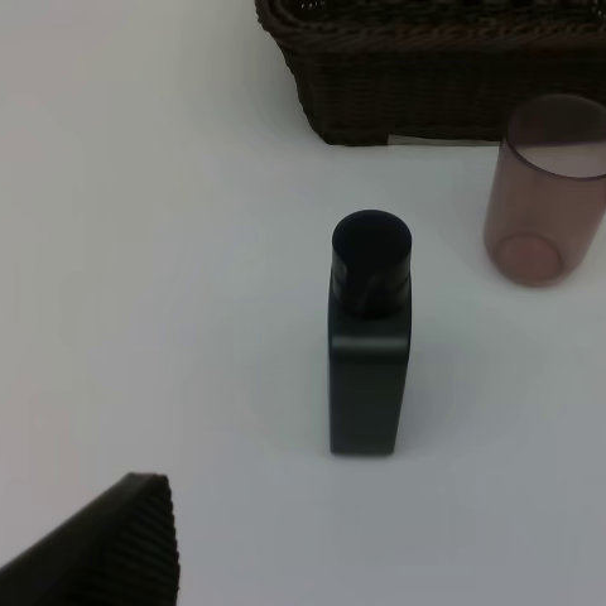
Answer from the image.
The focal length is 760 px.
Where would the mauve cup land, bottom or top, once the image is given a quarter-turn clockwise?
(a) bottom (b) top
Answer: a
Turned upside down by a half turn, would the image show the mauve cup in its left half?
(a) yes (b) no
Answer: a
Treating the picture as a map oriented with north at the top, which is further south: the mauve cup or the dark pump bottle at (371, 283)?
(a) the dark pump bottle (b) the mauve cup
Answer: a
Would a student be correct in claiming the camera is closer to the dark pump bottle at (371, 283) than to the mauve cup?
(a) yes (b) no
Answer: a
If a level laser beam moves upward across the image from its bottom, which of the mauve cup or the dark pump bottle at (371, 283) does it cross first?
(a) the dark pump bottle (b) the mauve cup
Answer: a
